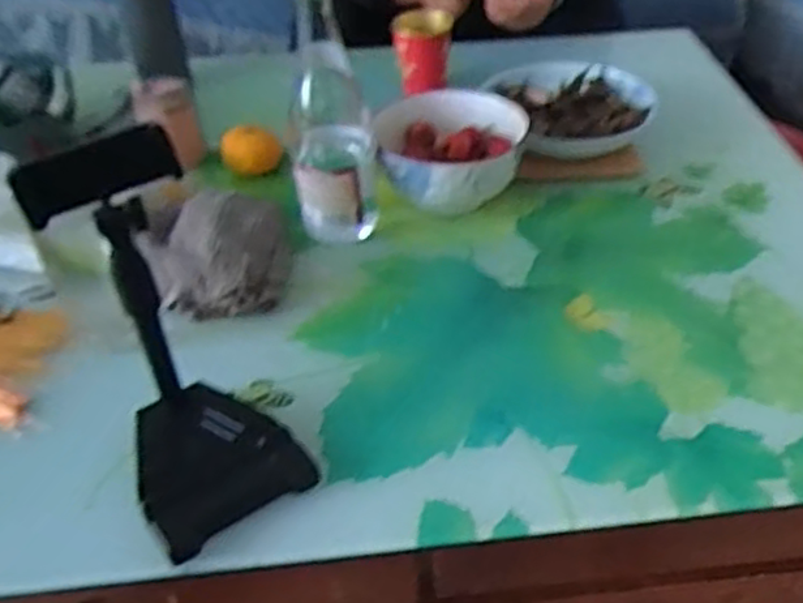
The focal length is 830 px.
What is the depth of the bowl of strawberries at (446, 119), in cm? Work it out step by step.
Edge pixels: (372, 127), (528, 127)
Actual size: about 15.2 cm
Apparent size = 528 - 372 = 156 px
Depth = focal length * actual size / apparent size = 830 * 15.2 / 156 = 80.9 cm
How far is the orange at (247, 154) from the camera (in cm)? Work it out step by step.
Edge pixels: (219, 151), (283, 151)
Actual size: about 6.7 cm
Apparent size = 283 - 219 = 64 px
Depth = focal length * actual size / apparent size = 830 * 6.7 / 64 = 86.9 cm
